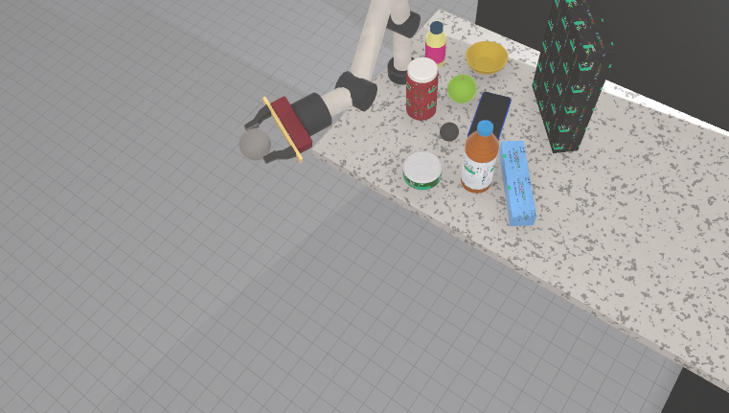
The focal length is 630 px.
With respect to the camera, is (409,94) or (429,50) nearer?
(409,94)

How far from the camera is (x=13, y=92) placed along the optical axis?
2464mm

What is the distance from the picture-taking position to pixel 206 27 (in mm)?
2592

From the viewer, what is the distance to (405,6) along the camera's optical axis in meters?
1.33

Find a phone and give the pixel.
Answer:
(491, 111)

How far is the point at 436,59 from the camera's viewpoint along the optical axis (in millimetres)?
1529

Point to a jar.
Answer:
[421, 88]

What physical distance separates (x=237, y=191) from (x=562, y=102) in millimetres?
1214

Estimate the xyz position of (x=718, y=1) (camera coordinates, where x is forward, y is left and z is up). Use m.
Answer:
(1.468, -0.809, 0.468)

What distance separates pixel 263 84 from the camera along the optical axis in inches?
94.86

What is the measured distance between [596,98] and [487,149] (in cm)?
23.9

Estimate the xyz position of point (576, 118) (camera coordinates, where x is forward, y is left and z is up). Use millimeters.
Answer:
(1304, -432, 180)

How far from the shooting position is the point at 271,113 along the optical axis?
3.743ft

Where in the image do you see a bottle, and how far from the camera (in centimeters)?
(436,43), 148.6 centimeters

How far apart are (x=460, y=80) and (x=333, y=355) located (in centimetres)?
87.9

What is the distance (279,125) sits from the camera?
3.717ft

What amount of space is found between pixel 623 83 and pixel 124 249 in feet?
5.30

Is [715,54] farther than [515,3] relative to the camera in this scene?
No

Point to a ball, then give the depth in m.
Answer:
(255, 144), 1.103 m

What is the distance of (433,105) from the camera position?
1.44 m

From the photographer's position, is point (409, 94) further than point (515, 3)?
No
